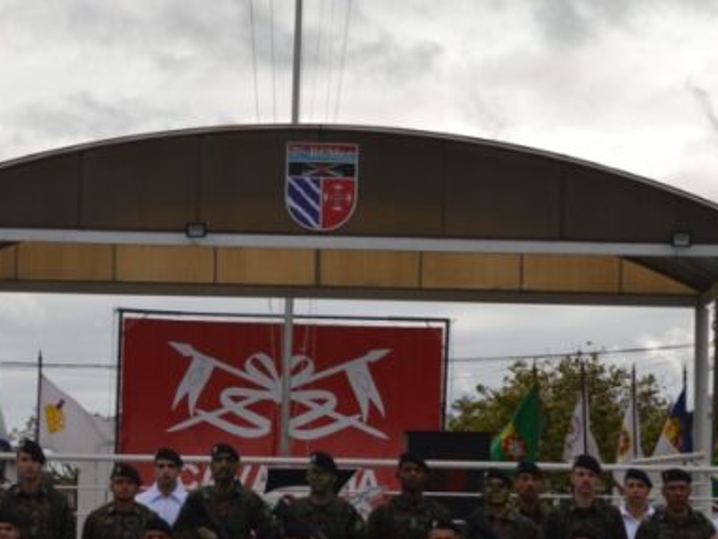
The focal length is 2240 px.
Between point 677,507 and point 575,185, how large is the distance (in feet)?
15.5

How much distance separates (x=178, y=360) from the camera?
875 inches

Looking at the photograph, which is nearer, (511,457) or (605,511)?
(605,511)

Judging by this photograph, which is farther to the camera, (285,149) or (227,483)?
(285,149)

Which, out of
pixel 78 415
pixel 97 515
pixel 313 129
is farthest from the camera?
pixel 78 415

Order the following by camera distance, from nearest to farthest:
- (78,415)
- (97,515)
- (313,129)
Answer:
(97,515) < (313,129) < (78,415)

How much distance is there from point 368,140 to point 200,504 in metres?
4.95

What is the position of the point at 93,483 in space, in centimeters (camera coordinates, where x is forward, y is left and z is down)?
(1962, 233, 188)

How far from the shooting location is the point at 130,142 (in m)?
19.1

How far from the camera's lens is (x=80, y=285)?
2237 centimetres

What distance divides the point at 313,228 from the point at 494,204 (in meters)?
1.58

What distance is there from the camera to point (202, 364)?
22195mm

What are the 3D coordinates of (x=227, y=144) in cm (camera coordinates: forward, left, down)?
(1921, 113, -107)

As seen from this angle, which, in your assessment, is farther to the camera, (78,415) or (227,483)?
(78,415)

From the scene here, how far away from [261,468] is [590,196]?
14.7ft

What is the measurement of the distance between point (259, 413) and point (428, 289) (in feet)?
7.14

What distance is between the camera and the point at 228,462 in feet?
50.6

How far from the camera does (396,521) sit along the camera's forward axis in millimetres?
15513

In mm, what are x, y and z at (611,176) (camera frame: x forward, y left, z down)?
(19265, -2150, -795)

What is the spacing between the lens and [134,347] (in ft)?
73.0

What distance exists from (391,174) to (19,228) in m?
3.22

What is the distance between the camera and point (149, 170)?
19166mm

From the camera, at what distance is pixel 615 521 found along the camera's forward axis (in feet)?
50.7
